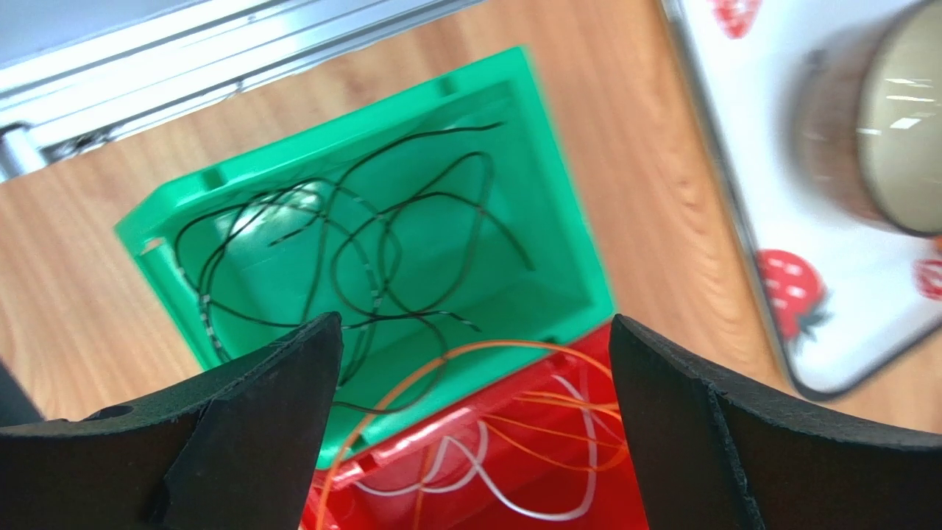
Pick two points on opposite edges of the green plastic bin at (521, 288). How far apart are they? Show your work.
Actual size ≈ 17.8 cm
Edge pixels: (181, 331), (570, 184)
Size in the image = sqrt((570 - 181)^2 + (331 - 184)^2) = 416 px
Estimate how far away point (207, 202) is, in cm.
17.3
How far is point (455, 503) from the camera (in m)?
0.286
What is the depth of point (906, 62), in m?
0.277
